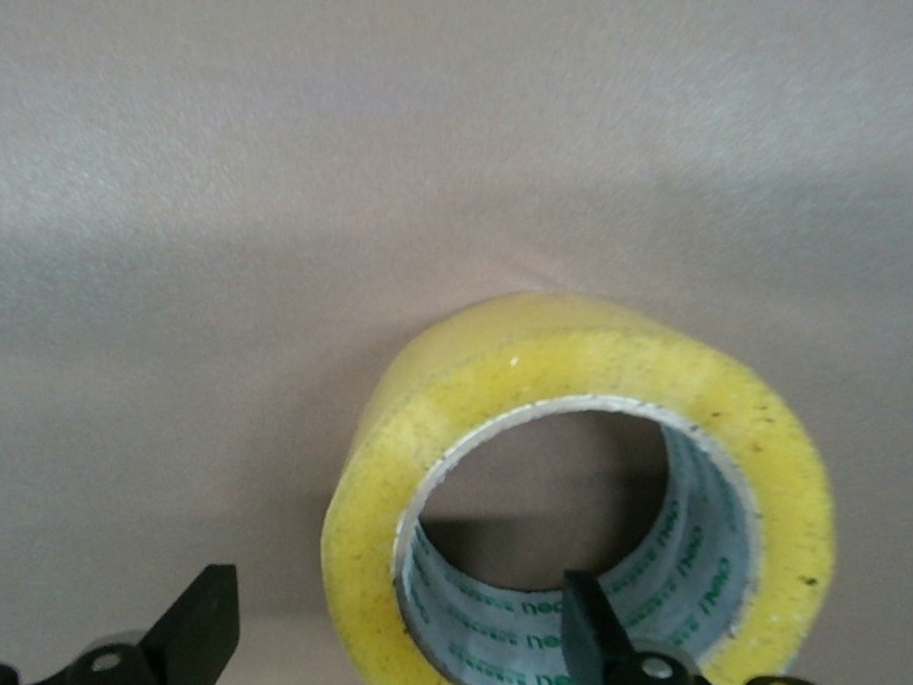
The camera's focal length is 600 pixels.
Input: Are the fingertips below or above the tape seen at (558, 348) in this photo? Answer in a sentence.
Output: In the photo, the fingertips are below the tape seen at (558, 348).
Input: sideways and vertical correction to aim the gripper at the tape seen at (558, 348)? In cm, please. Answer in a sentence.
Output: The lateral and vertical move bringing the gripper in line with the tape seen at (558, 348) is 3.3 cm right and 7.2 cm up.
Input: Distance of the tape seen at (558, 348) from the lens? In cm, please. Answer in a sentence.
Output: The tape seen at (558, 348) lies at roughly 11.3 cm from the camera.
